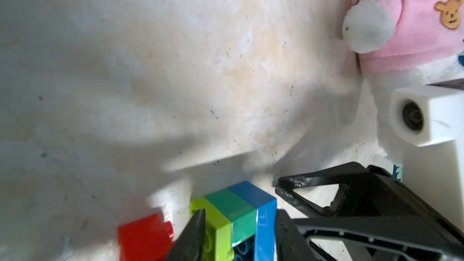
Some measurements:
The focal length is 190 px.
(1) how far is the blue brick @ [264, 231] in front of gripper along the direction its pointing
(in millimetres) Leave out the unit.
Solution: 12
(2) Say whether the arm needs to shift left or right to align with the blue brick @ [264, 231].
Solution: right
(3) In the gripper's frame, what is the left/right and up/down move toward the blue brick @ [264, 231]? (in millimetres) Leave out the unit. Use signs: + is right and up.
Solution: [14, -29]
